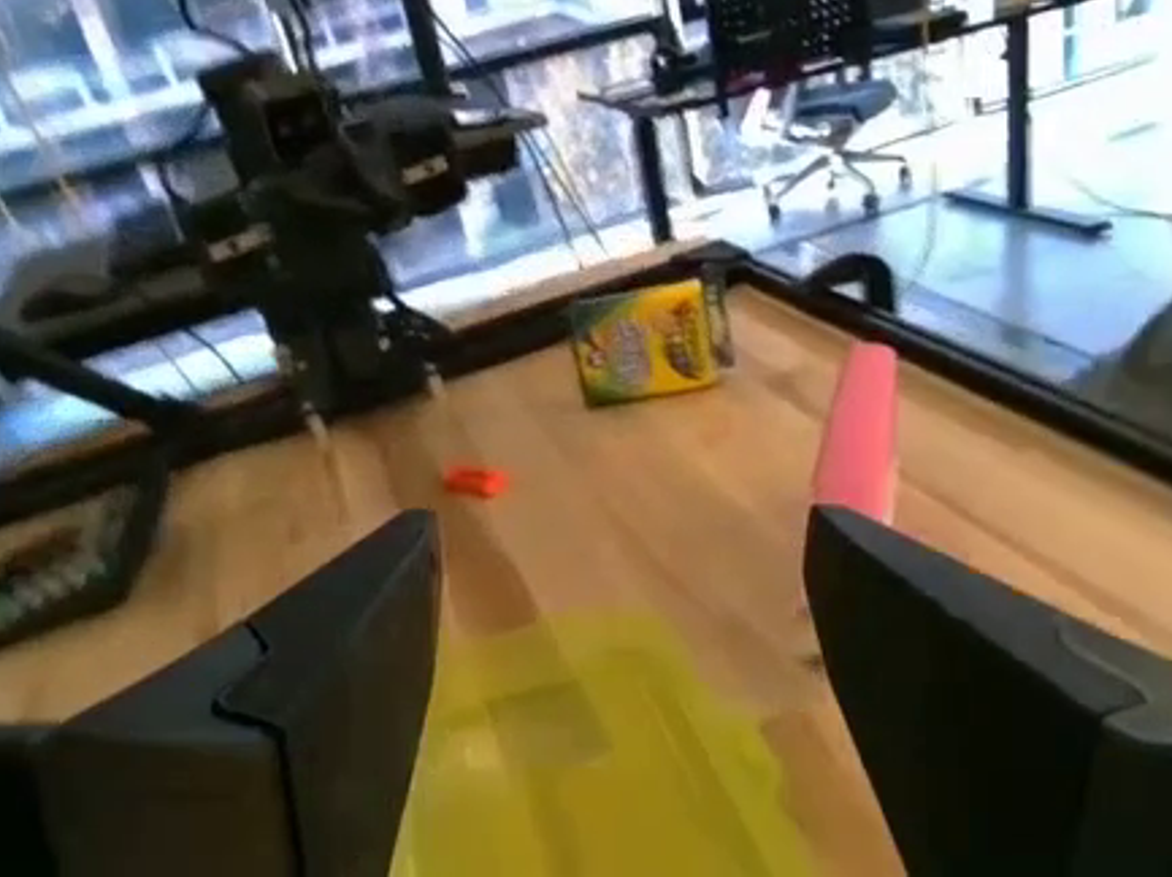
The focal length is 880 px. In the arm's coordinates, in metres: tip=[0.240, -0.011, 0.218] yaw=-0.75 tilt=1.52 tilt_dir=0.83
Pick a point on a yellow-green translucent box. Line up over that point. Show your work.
Yellow-green translucent box: at (599, 772)
Where the gripper would land: below the image
Offset right in the image ~ -0.040 m
Offset up in the image ~ 0.180 m
Image right, in the arm's axes = (cos(yaw), sin(yaw)) = (cos(-0.75), sin(-0.75)) = (0.732, -0.682)
Image up, in the arm's axes = (-sin(yaw), cos(yaw)) = (0.682, 0.732)
Move = offset right * image right + offset up * image up = -0.040 * (0.732, -0.682) + 0.180 * (0.682, 0.732) = (0.093, 0.159) m
Target = tip + move = (0.240, -0.011) + (0.093, 0.159) = (0.333, 0.148) m
Distance to move = sqrt(0.093**2 + 0.159**2) = 0.184 m
Already lined up (within 0.02 m)? 0.184 >= 0.02, so no
